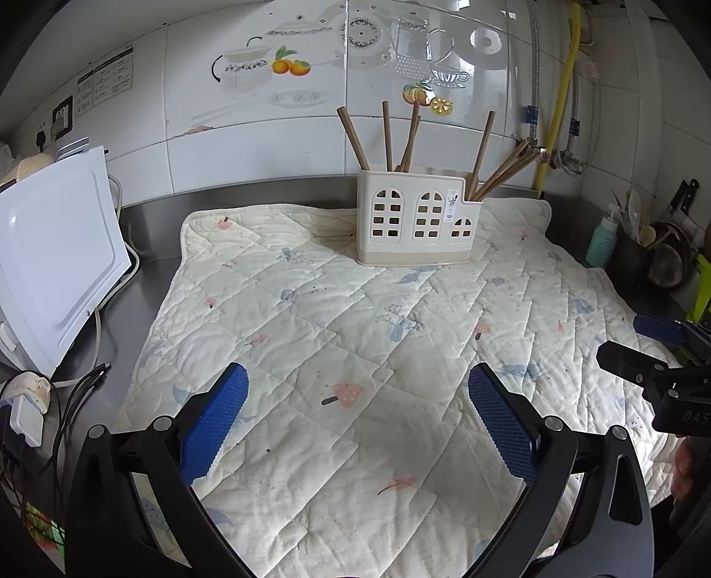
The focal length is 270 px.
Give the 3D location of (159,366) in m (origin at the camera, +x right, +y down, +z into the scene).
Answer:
(-0.211, 0.084, 0.226)

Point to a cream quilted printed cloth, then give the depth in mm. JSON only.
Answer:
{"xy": [356, 356], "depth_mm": 261}

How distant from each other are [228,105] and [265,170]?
142 millimetres

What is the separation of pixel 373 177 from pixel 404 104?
0.198 m

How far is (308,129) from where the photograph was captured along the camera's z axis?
0.403m

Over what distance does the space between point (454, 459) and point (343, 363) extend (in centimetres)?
13.4

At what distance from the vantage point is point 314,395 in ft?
0.723

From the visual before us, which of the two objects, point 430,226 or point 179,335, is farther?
point 430,226

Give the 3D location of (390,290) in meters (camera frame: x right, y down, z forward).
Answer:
(0.042, 0.003, 0.357)

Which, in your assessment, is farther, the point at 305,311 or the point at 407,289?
the point at 407,289

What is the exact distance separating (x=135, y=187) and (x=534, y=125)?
2.674ft

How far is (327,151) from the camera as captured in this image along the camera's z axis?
432 mm

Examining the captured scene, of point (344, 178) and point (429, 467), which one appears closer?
point (429, 467)

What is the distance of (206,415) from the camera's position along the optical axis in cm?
7.3

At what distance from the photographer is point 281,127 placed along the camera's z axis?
393 mm

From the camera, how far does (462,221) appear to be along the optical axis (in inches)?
15.37

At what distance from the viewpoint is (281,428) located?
192mm

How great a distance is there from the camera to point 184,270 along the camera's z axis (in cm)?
38.9
